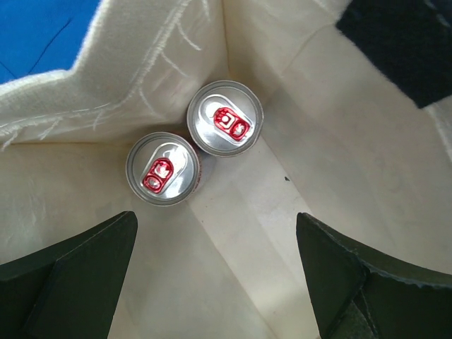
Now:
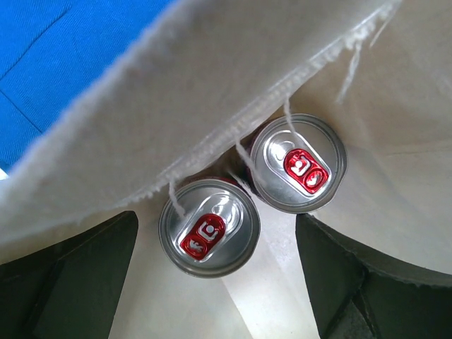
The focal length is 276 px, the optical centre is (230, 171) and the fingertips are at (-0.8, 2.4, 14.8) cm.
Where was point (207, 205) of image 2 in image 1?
[159, 152]
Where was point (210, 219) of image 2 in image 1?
[162, 162]
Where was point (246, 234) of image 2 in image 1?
[190, 171]
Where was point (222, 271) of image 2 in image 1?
[175, 201]
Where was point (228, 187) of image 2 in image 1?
[174, 138]
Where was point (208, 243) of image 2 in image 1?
[163, 179]
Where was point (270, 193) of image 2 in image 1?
[206, 143]
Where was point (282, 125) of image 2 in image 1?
[210, 91]
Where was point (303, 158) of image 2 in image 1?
[228, 114]
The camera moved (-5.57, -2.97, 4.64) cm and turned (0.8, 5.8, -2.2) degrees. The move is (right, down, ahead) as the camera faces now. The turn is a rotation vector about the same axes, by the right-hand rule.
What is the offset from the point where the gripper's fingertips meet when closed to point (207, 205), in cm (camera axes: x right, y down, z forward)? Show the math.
Match in image 1: (159, 152)
Lens distortion: small
Without the rotation = (159, 152) rotated by (-0.8, -5.8, 2.2) degrees = (129, 152)
Disparity in x = 129 − 207 = -78 px
Pixels from centre = 129 − 230 = -101 px
Depth = (focal length × move right − pixels from centre × move ahead) ÷ disparity = (276 × (-5.57) − (-101) × 4.64) ÷ (-78) = (-1537.32 − (-468.64)) ÷ (-78) = -1068.68 ÷ (-78) = 13.7 cm
Right of the camera = (x − centre x) × depth ÷ focal length = (207 − 230) × 13.7 ÷ 276 = -1.1 cm
Down from the camera = (y − centre y) × depth ÷ focal length = (205 − 171) × 13.7 ÷ 276 = 1.7 cm
From the fingertips = (right, down, depth) − fingertips = (-1.1, 1.7, 13.7) − (-0.8, 2.4, 14.8) = (-0.3, -0.7, -1.1) cm
Would the fingertips close on that exact spot? maybe
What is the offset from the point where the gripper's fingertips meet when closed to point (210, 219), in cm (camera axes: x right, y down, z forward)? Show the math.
Match in image 1: (162, 162)
Lens distortion: small
Without the rotation = (162, 162) rotated by (-0.8, -5.8, 2.2) degrees = (132, 162)
Disparity in x = 132 − 210 = -78 px
Pixels from centre = 132 − 230 = -98 px
Depth = (focal length × move right − pixels from centre × move ahead) ÷ disparity = (276 × (-5.57) − (-98) × 4.64) ÷ (-78) = (-1537.32 − (-454.72)) ÷ (-78) = -1082.6 ÷ (-78) = 13.9 cm
Right of the camera = (x − centre x) × depth ÷ focal length = (210 − 230) × 13.9 ÷ 276 = -1.0 cm
Down from the camera = (y − centre y) × depth ÷ focal length = (219 − 171) × 13.9 ÷ 276 = 2.4 cm
From the fingertips = (right, down, depth) − fingertips = (-1.0, 2.4, 13.9) − (-0.8, 2.4, 14.8) = (-0.2, 0.0, -0.9) cm
Would the fingertips close on that exact spot? yes
